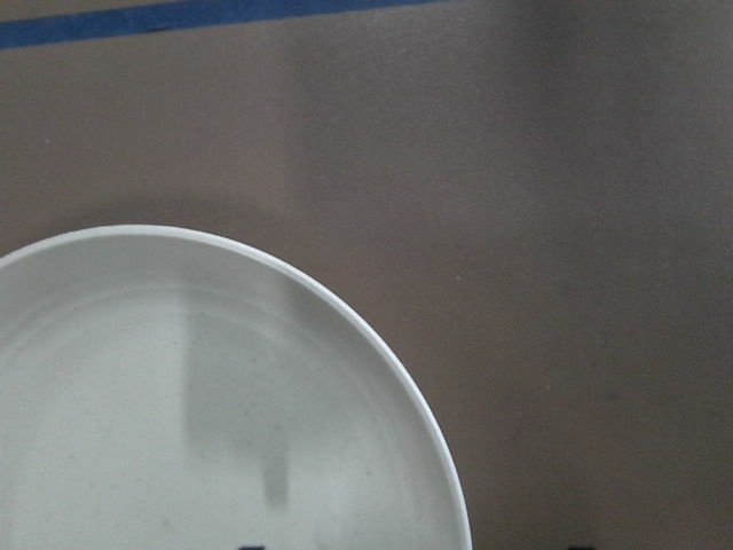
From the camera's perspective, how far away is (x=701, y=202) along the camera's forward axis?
0.564 feet

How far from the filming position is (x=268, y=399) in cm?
18.0

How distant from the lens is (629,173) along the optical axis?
174 mm

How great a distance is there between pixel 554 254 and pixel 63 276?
0.16 m

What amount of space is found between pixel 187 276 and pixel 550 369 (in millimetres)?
125

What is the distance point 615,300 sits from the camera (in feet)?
0.57

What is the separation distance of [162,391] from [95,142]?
0.09 meters

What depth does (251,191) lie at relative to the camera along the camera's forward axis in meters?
0.19

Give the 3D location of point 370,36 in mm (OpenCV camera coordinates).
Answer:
(1, -82, 182)

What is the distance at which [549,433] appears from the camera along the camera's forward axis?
17.8 cm

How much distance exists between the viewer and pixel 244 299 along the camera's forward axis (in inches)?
6.90

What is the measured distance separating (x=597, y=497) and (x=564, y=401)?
0.03 metres

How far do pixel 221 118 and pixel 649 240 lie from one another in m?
0.15

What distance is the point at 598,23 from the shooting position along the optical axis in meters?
0.17

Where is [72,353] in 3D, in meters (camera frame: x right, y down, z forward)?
(-0.103, 0.028, 0.184)

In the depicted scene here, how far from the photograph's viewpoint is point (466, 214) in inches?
7.07

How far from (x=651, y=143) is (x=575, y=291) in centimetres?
5.4

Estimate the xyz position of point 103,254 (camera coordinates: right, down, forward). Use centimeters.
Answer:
(-8.6, -0.6, 17.3)
